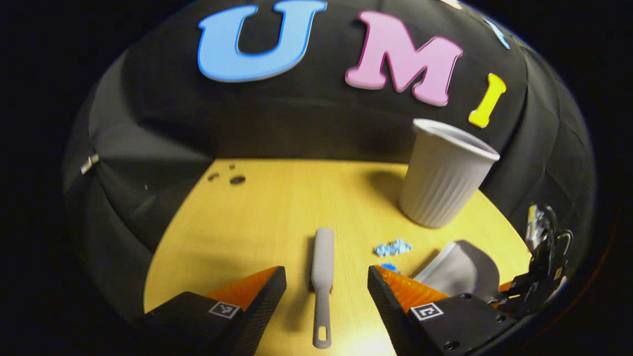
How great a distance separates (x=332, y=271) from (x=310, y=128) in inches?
18.16

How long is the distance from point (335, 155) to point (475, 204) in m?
0.586

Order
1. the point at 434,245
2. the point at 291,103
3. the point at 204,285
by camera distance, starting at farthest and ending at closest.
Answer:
the point at 291,103, the point at 434,245, the point at 204,285

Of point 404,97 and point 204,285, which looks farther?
point 404,97

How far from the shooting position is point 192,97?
1.344 ft

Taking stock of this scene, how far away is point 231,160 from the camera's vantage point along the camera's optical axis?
626mm

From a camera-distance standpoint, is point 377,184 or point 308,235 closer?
point 308,235

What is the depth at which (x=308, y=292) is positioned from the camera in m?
0.246

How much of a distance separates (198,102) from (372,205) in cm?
63.6

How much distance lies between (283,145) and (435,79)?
21.96 inches

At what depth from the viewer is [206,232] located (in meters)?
0.343

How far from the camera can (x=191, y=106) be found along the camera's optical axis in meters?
0.432

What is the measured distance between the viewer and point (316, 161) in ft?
2.117

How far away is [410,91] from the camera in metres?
0.416

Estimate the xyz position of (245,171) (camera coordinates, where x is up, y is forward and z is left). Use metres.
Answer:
(0.028, 0.572, 0.241)

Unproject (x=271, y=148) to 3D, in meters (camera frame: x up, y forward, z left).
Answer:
(0.117, 0.597, 0.155)

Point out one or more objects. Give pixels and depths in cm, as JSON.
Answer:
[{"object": "yellow worktop", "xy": [240, 230], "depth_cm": 35.9}, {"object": "small broom", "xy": [323, 274], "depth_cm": 22.9}]

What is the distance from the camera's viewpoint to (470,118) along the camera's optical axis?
0.448 metres
